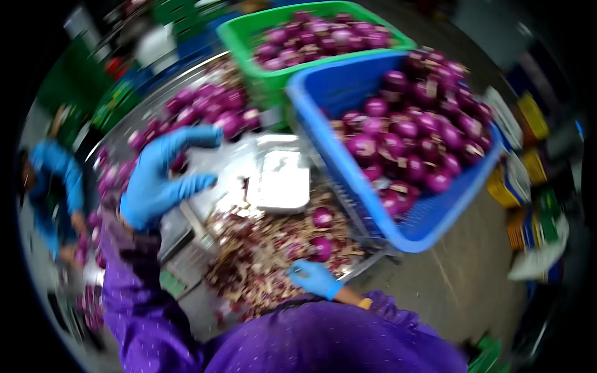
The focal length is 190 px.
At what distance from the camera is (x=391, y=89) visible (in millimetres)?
512

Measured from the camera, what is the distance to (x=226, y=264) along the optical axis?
487 millimetres

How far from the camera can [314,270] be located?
38.7 cm

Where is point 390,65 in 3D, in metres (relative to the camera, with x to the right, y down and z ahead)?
(0.252, -0.353, 0.457)

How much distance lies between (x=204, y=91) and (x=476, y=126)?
0.961 metres

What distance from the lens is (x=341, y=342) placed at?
0.200 metres

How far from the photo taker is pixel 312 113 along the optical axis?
337 millimetres

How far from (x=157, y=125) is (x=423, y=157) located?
3.094ft

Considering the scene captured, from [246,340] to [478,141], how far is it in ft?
2.439

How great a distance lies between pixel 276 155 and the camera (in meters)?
0.500

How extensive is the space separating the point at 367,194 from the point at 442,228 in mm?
166

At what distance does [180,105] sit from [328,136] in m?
0.669

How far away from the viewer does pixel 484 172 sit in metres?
0.343

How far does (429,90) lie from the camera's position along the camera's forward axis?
39.5 cm

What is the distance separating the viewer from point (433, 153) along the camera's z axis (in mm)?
468

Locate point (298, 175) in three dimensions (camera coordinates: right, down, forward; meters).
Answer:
(-0.020, -0.019, 0.465)

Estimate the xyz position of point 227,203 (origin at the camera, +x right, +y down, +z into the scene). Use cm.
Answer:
(-25.6, 6.6, 58.1)
